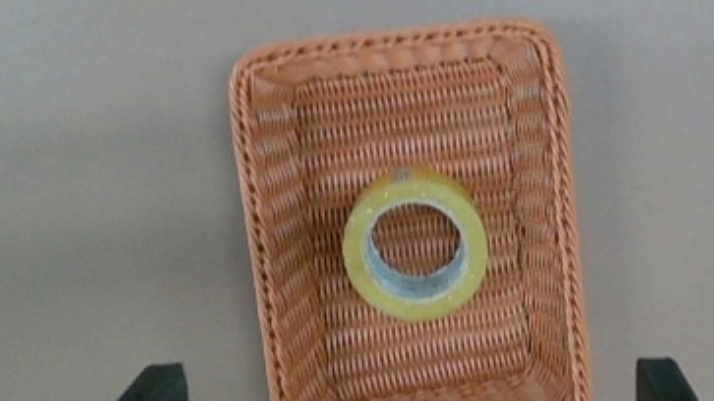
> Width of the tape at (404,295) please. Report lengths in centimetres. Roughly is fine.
About 11 cm.
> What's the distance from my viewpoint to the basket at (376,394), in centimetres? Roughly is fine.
About 65 cm.
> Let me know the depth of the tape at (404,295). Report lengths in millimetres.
About 592 mm.
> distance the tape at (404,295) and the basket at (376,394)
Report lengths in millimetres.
About 115 mm.
